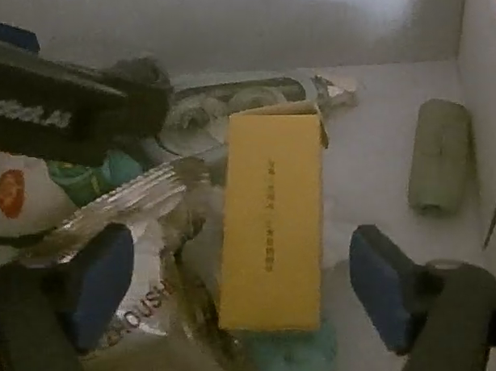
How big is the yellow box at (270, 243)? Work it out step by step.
Real size ≈ 7.1 cm
Endpoints: (269, 331), (273, 111)
Apparent size = √((273 - 269)² + (331 - 111)²) = 220 px
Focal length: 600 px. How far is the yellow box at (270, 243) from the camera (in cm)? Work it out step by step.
Distance = focal length · real size / apparent size = 600 · 7.1 / 220 = 19.4 cm
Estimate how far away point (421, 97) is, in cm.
27.0
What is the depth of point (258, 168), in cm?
19.1
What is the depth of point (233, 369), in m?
0.200
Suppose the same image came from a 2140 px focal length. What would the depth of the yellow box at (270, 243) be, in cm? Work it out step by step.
Distance = focal length · real size / apparent size = 2140 · 7.1 / 220 = 69.1 cm
